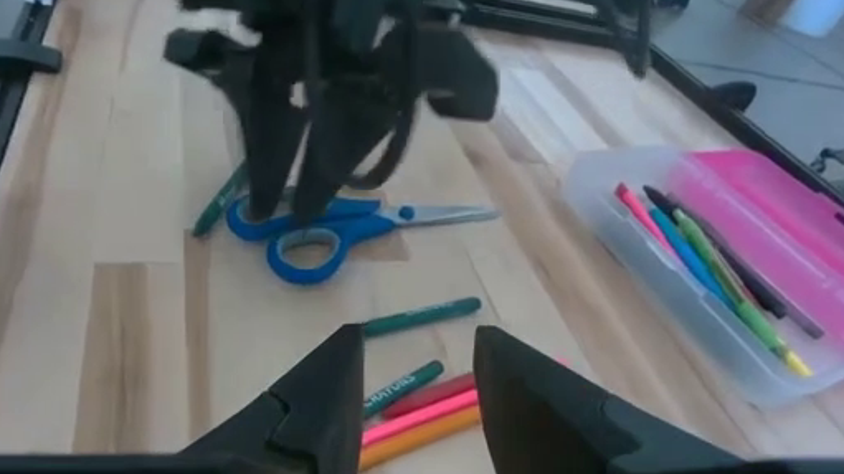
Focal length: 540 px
Starting from the current fingertip position, how should the arm move in the gripper frame to reach the yellow pencil? Report lengths in cm. A rough figure will do. Write numbers in words. Zero centimetres to the left; eleven centimetres down; nine centimetres forward
How far must the end effector move forward until its tips are level with the green pen seen at <388, 324>? Report lengths in cm. A rough figure will do. Write numbers in words. Sixteen centimetres
fingers to the scissors how far
Report lengths in cm. A rough figure will do. Write numbers in words. Twenty-three centimetres
